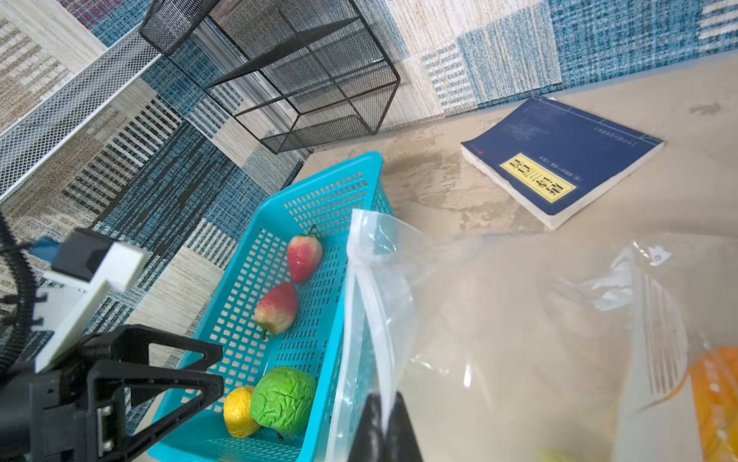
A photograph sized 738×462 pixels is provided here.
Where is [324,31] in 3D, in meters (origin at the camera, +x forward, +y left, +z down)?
(0.493, 0.068, -0.289)

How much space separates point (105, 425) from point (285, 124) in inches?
27.98

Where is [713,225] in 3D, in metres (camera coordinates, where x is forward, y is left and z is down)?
(0.241, -0.282, -0.004)

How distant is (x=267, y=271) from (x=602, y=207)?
460mm

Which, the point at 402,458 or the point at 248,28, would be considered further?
the point at 248,28

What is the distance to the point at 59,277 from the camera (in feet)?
0.728

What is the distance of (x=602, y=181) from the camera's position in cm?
30.3

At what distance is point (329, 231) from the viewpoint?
20.92 inches

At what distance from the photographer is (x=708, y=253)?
0.764ft

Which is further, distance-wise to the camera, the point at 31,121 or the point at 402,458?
the point at 31,121

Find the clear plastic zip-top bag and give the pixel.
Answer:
(497,346)

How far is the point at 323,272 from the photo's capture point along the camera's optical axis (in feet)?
1.671

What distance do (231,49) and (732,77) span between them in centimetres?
80.4

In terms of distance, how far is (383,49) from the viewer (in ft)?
1.701

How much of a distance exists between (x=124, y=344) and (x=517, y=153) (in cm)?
45.2

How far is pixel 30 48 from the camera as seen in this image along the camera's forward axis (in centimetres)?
54.6

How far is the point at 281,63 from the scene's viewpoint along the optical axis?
0.674 metres

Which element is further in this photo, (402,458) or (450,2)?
(450,2)
